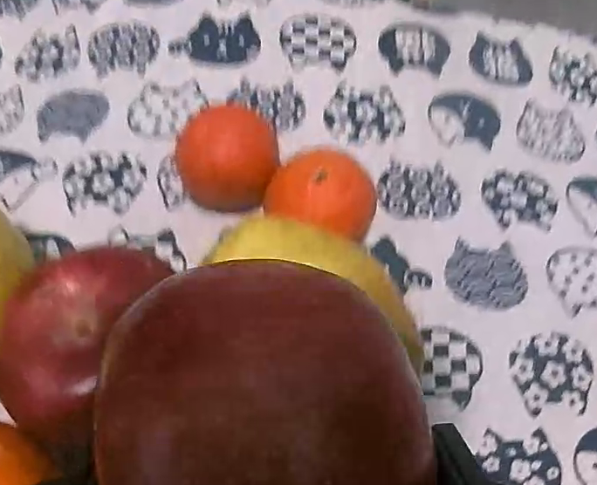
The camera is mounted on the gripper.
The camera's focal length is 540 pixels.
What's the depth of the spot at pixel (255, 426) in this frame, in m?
Around 0.079 m.
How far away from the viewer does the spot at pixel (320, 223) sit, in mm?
Around 207 mm.
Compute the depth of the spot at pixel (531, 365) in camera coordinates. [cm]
Around 21.1 cm.
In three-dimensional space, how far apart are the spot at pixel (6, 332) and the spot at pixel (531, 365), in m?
Around 0.202 m.
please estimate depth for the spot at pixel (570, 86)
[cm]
Around 28.3 cm.
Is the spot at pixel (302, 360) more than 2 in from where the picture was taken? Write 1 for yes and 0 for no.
1
